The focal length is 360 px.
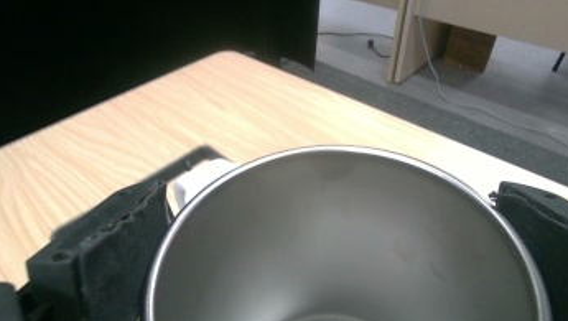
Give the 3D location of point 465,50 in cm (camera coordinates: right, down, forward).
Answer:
(89.3, -54.3, 174.3)

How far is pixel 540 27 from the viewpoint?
122.2cm

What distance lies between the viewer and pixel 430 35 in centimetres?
164.8

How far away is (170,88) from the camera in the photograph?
1.558 feet

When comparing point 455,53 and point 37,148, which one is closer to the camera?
point 37,148

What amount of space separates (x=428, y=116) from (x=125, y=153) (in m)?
1.385

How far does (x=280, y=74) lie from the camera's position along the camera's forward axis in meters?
0.492

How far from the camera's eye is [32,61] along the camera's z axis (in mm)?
837

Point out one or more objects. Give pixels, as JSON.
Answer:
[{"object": "shiny stainless steel cup", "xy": [344, 260]}]

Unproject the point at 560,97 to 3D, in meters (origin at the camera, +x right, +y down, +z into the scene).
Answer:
(1.252, -0.283, 1.578)

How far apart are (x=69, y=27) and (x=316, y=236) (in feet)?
3.198

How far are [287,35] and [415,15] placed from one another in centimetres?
56.8

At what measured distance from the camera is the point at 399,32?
60.31 inches

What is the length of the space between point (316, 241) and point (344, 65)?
186.6 cm

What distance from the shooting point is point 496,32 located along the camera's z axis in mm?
1317

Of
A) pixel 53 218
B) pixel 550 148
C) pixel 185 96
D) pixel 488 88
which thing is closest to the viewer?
pixel 53 218

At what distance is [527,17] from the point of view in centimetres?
123.2

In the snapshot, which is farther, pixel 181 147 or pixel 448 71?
pixel 448 71
